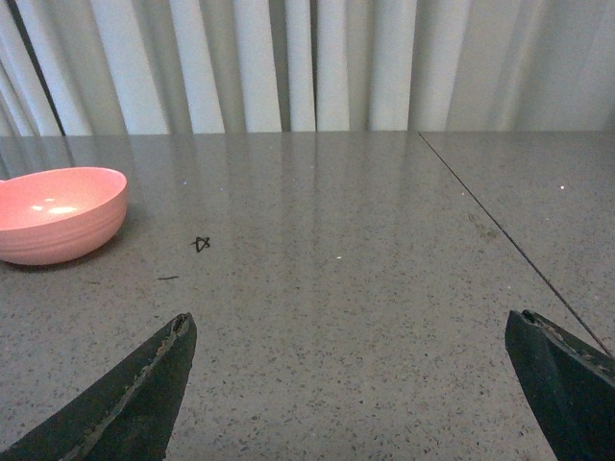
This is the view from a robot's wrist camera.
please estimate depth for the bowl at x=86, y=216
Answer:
I'd estimate 31 centimeters.
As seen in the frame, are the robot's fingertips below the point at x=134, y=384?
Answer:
No.
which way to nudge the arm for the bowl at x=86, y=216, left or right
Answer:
Left for the bowl at x=86, y=216.
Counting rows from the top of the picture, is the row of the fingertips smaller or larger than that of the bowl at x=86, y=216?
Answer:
The row number is larger for the fingertips.
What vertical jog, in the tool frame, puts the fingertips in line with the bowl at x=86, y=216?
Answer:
You'd move 7 centimeters down.
